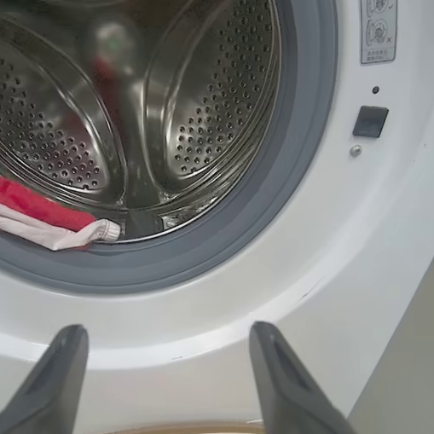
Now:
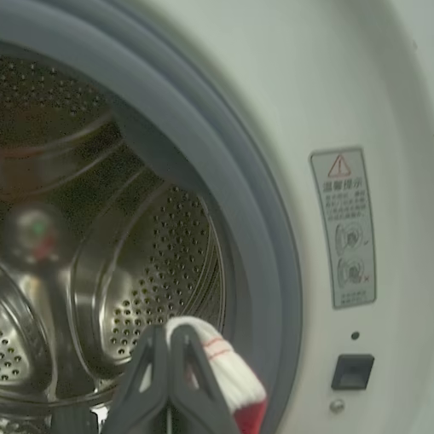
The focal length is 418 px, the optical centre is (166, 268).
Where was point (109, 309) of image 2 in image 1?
[175, 126]
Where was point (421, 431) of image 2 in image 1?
[417, 170]
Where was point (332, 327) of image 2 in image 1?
[358, 81]
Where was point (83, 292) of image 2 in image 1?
[153, 105]
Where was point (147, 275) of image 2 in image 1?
[210, 93]
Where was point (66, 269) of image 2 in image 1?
[140, 83]
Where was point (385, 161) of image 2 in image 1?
out of view
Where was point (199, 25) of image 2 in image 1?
out of view
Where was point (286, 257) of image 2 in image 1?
[328, 17]
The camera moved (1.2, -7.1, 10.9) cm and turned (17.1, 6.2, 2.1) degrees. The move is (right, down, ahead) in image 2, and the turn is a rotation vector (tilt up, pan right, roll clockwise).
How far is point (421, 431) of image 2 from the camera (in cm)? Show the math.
Same point in image 1: (417, 170)
Lens distortion: too large to triangulate
Depth by eye ≈ 22.0 cm
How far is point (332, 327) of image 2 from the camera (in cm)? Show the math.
Same point in image 1: (358, 81)
Lens distortion: too large to triangulate
Depth by eye ≈ 20.6 cm
